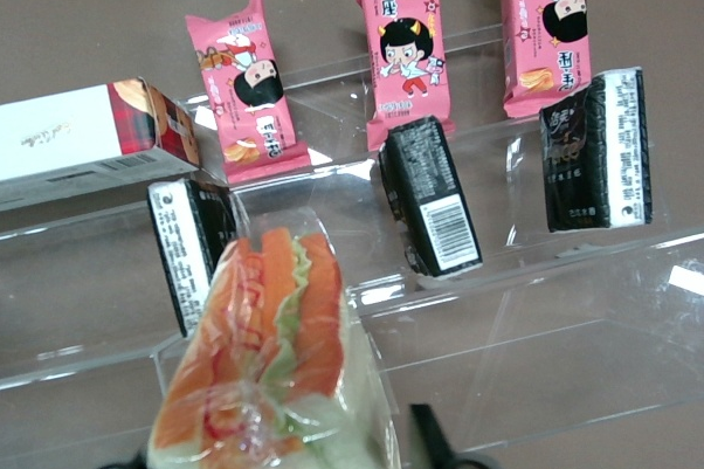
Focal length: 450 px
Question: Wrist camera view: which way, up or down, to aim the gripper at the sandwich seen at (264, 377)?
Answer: up

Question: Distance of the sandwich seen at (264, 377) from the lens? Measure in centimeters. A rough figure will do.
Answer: 11

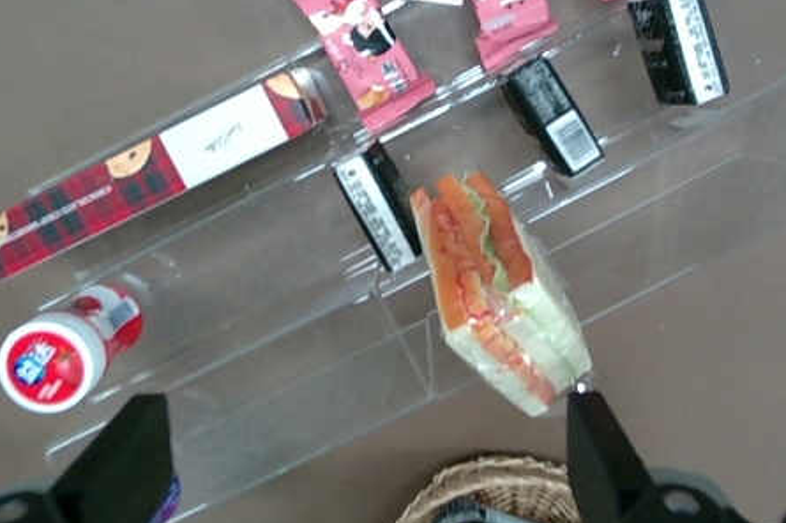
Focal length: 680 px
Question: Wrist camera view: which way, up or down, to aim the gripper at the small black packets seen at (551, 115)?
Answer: up

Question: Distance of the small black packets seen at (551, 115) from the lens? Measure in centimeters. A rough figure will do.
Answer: 40

